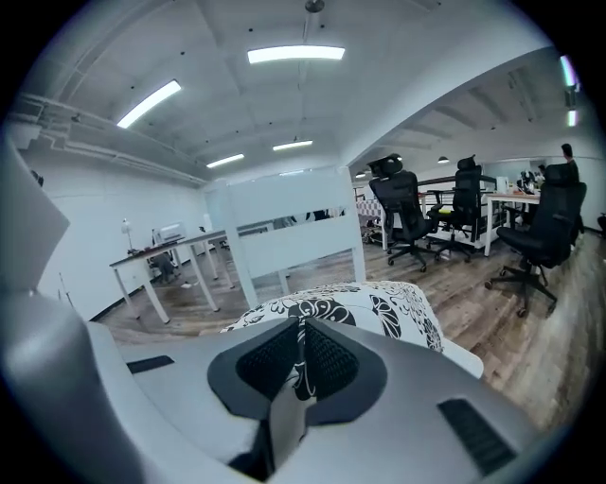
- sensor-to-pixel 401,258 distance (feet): 5
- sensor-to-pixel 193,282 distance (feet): 7
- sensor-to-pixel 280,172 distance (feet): 16
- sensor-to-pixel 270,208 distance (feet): 1
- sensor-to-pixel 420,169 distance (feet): 15
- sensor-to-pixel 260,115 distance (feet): 10
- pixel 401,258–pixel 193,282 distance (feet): 11
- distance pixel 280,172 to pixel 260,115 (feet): 7
